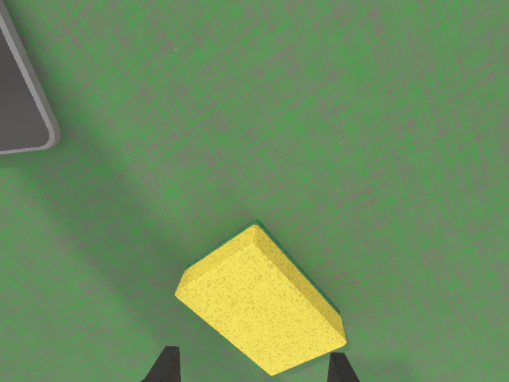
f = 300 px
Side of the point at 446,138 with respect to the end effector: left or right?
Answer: Right, I think.
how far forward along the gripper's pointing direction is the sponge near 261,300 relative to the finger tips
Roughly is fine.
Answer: Approx. 2in.
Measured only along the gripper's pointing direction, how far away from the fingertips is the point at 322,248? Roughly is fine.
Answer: About 3in along the axis.
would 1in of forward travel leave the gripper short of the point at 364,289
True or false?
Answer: True.
